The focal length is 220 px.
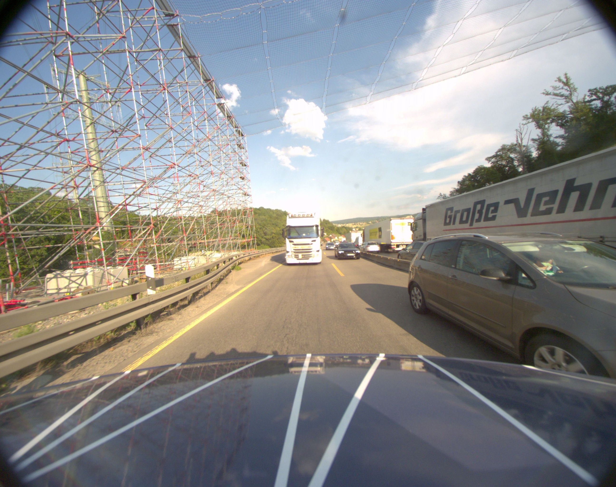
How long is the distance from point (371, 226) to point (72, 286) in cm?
3123

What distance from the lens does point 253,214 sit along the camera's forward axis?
30.0 m

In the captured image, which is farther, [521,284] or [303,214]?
[303,214]

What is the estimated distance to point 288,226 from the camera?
47.8ft

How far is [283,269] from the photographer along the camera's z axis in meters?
14.0

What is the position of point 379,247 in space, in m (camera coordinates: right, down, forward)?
(7.96, 0.16, 24.44)

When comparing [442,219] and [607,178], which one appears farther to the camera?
[442,219]

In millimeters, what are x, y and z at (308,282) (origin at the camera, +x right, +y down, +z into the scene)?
(-35, 1559, 9207)

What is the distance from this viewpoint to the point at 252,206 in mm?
29971

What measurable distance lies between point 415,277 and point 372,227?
28.8m

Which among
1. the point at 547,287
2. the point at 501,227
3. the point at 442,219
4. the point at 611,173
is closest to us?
the point at 547,287

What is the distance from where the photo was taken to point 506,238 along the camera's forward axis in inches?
377

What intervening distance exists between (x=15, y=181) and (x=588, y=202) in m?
19.0

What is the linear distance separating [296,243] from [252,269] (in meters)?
3.36

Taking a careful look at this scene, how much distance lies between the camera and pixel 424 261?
4423mm

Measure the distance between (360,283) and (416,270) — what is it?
4.15 metres

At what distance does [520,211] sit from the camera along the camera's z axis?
8.87m

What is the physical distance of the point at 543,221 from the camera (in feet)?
26.3

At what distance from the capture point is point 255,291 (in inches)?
299

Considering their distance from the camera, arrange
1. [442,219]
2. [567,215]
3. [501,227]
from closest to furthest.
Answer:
[567,215], [501,227], [442,219]

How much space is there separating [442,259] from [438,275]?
1.07 ft

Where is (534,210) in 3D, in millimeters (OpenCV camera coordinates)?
(8684, -1378, 8342)
